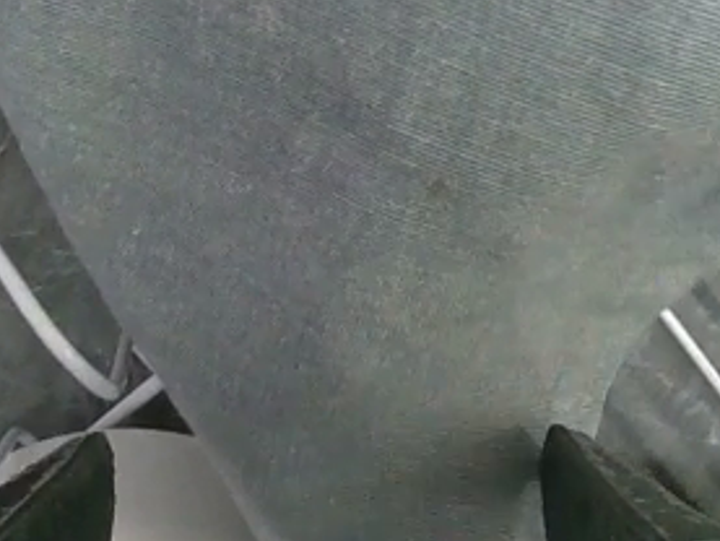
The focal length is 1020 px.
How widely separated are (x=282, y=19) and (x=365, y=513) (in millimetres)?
74

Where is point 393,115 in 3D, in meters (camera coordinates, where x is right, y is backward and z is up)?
(0.004, -0.114, 0.017)

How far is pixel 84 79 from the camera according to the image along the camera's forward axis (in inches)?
4.68

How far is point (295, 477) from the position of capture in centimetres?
14.6

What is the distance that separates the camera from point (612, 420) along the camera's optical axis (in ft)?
0.780

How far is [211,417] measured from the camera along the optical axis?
0.144 meters

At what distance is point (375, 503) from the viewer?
148 mm

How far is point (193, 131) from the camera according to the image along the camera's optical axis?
4.69 inches

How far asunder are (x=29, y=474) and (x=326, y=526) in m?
0.046

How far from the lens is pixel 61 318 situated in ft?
0.722

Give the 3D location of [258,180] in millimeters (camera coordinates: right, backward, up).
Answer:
(-12, -120, 10)

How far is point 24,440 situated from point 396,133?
0.141 meters

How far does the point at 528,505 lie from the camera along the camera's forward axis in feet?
0.501

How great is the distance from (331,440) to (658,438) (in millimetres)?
124

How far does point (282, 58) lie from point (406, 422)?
0.179ft

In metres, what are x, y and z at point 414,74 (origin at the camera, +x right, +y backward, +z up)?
(0.006, -0.112, 0.021)

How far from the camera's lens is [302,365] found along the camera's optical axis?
13.6 cm
